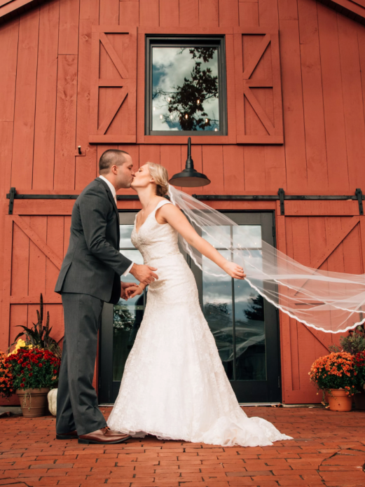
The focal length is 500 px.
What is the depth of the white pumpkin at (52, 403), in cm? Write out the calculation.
Edge pixels: (53, 388), (52, 415)
True size ~ 29.5 cm
Size in pixels = sqrt((53 - 52)**2 + (415 - 388)**2) = 27 px
Distance from the camera = focal length * true size / size in pixels = 500 * 29.5 / 27 = 546.3 cm
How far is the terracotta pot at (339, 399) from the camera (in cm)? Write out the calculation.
Edge pixels: (325, 396), (351, 396)
True size ~ 29.1 cm
Size in pixels = 351 - 325 = 26 px
Distance from the camera = focal length * true size / size in pixels = 500 * 29.1 / 26 = 559.6 cm
